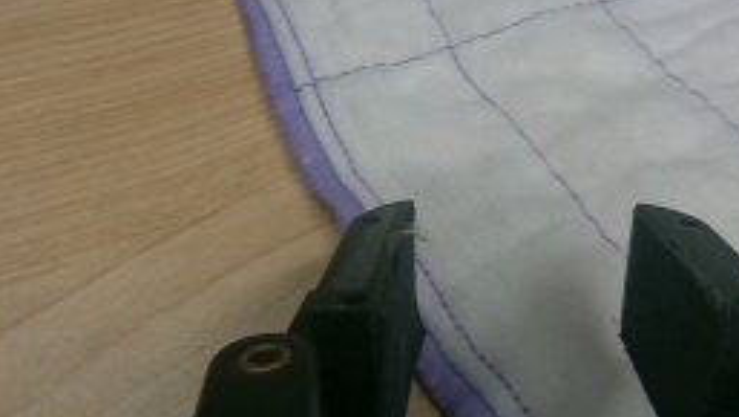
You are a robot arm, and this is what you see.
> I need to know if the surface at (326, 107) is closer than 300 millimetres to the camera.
Yes.
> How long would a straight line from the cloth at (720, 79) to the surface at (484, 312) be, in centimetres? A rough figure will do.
9 centimetres.
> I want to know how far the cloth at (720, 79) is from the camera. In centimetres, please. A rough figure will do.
15 centimetres.
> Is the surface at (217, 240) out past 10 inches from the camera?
No.
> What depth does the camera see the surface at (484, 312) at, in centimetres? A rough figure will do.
12 centimetres.
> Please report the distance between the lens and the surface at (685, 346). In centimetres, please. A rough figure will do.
7 centimetres.
